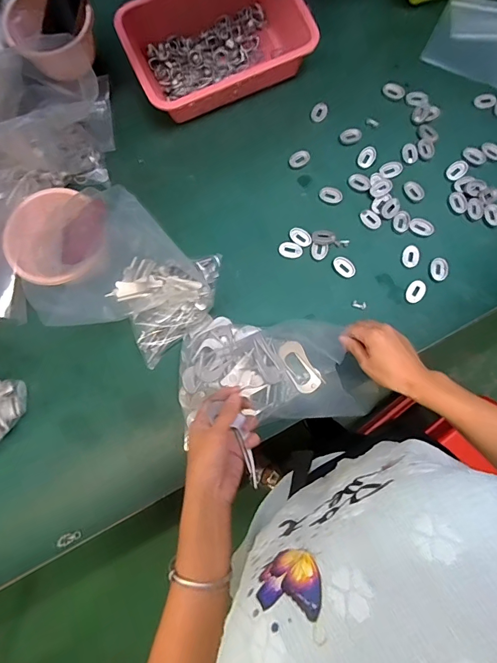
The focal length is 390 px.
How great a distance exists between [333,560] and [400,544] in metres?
0.036

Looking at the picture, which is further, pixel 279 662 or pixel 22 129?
pixel 22 129

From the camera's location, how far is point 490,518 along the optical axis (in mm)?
190

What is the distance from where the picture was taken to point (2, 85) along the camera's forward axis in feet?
2.211

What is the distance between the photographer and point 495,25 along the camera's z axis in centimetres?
75.3

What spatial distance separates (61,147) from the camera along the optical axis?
2.179 ft

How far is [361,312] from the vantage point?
2.055ft

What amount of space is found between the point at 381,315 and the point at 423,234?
15.6 cm

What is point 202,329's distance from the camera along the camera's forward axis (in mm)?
622

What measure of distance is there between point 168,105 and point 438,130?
1.562 feet

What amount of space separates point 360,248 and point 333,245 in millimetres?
45

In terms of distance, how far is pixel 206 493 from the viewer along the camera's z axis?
15.00 inches

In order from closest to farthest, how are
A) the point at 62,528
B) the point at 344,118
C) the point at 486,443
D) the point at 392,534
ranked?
1. the point at 392,534
2. the point at 486,443
3. the point at 62,528
4. the point at 344,118

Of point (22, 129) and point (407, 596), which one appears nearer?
point (407, 596)

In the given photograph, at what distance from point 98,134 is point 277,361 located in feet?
1.707

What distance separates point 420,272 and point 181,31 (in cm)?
61.9

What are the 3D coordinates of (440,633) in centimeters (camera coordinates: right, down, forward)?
(8.2, 12.8, 16.8)

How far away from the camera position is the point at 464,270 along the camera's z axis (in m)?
0.639

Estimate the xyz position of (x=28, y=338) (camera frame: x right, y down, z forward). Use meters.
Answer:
(-0.362, 0.012, 0.649)

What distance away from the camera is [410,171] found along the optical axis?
683 millimetres

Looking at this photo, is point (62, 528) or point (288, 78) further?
point (288, 78)

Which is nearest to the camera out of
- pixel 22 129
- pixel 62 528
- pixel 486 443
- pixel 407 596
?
pixel 407 596

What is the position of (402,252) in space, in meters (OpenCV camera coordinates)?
(0.253, -0.129, 0.646)
